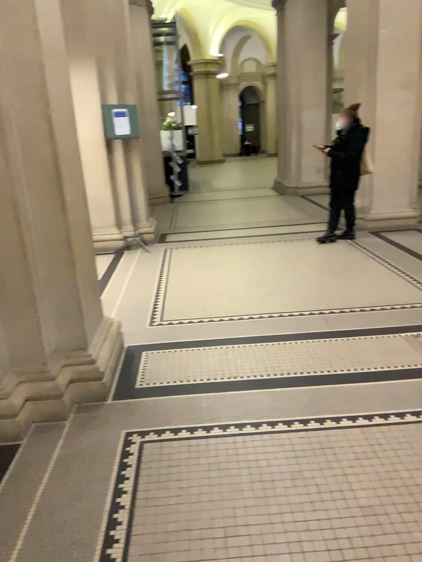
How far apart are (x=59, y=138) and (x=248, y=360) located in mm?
1725

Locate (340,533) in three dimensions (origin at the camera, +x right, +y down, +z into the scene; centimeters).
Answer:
(47, 93, 167)

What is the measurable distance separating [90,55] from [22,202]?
118 cm

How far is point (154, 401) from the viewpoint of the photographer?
2.57 meters

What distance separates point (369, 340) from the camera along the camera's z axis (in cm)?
317

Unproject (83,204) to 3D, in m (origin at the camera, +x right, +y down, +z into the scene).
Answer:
(-0.72, -0.40, 2.62)

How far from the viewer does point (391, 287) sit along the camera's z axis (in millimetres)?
4094

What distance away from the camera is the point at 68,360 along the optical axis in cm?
258

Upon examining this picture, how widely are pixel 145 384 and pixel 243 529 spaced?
3.91 feet

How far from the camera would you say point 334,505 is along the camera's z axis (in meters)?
1.79

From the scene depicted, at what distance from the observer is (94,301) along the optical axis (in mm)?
2666

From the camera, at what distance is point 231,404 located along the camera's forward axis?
2.50 m

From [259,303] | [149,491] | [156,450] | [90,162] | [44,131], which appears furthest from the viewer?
[259,303]

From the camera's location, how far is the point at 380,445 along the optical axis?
2.09m

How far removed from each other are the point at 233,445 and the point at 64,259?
1343 millimetres

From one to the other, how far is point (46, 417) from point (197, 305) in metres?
1.77

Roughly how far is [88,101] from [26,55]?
2.17ft

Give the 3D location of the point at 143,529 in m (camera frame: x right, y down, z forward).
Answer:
(-0.25, 0.96, 1.75)

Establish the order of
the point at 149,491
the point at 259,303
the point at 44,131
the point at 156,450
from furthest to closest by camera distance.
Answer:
1. the point at 259,303
2. the point at 44,131
3. the point at 156,450
4. the point at 149,491

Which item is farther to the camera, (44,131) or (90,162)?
(90,162)

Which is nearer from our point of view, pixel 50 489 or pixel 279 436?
pixel 50 489

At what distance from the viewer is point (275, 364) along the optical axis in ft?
9.54
